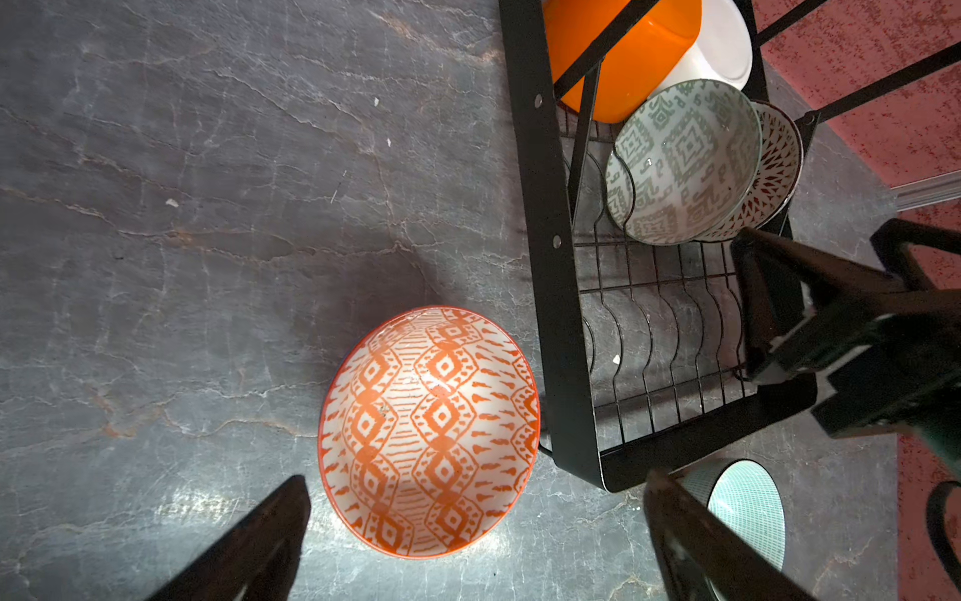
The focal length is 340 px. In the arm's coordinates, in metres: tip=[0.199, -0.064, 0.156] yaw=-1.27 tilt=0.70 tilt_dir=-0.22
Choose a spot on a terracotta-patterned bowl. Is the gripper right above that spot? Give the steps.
Terracotta-patterned bowl: at (432, 431)
Spot straight below the gripper: (393, 412)
Error right in the picture ~ 0.025 m
Error up in the picture ~ -0.013 m
Picture right, in the arm's axes = (cos(yaw), sin(yaw)) = (cos(-1.27), sin(-1.27)) = (0.296, -0.955)
Picture up, in the arm's axes = (-sin(yaw), cos(yaw)) = (0.955, 0.296)
Move = error right * picture right + error up * picture up = 0.025 * (0.296, -0.955) + (-0.013) * (0.955, 0.296) = (-0.005, -0.028) m
Target = tip + move = (0.199, -0.064) + (-0.005, -0.028) = (0.194, -0.092) m
Length of the move = sqrt((-0.005)**2 + (-0.028)**2) = 0.028 m
Lined up (within 0.02 m)? 0.028 >= 0.02, so no
